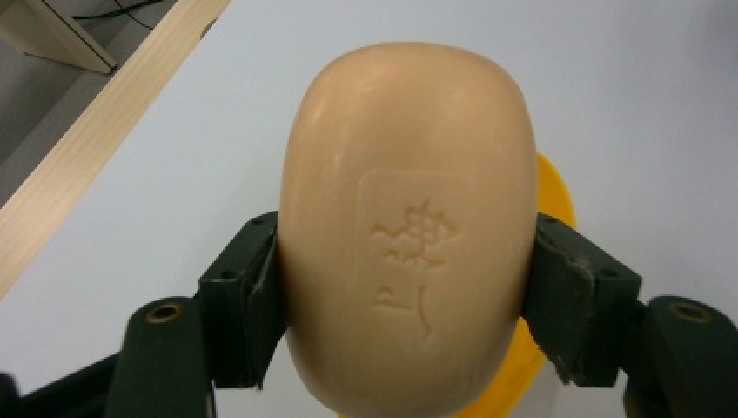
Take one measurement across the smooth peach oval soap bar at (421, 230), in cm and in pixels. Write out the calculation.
Real size ≈ 5.7 cm
Edge pixels: (279, 230), (533, 230)
Size in pixels = 533 - 279 = 254 px
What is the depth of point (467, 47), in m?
0.277
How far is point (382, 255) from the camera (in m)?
0.077
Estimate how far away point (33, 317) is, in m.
0.235
